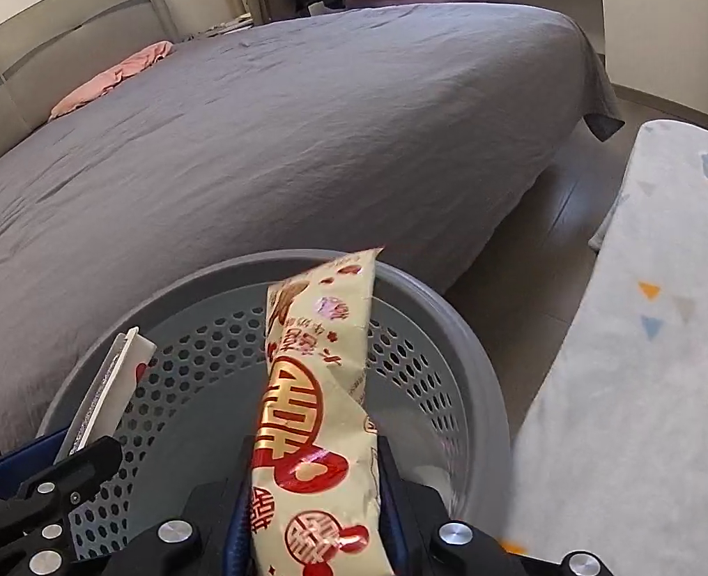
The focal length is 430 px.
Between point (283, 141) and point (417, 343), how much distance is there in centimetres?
26.7

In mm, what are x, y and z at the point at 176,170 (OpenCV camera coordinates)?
(-178, -126, 405)

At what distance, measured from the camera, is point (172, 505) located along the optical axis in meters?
0.29

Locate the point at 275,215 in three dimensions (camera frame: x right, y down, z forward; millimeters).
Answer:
(-66, -63, 360)

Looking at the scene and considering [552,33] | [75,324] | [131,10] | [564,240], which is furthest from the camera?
[131,10]

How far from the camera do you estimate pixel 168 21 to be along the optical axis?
1.88 m

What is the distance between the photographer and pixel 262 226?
353 mm

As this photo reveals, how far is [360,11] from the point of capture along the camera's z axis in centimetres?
110.6

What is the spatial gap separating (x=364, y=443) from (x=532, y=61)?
2.460ft

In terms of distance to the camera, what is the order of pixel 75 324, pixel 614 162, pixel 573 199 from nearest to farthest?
pixel 75 324
pixel 573 199
pixel 614 162

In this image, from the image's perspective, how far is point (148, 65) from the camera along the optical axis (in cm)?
161.9

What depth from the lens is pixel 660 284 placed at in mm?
217

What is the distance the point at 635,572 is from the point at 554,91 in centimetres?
82.0

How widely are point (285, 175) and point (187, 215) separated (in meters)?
0.09

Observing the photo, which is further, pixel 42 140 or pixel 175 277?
pixel 42 140

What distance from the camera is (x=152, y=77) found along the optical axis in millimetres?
1210

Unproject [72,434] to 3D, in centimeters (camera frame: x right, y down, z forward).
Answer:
(-11.8, 5.8, 14.4)

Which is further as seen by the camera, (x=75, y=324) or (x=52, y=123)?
(x=52, y=123)

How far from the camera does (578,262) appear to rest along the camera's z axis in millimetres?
906

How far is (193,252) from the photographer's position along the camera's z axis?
32.5cm

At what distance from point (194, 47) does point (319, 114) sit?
4.979 feet

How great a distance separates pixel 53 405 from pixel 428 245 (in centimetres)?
43.5

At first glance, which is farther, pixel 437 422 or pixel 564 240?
pixel 564 240
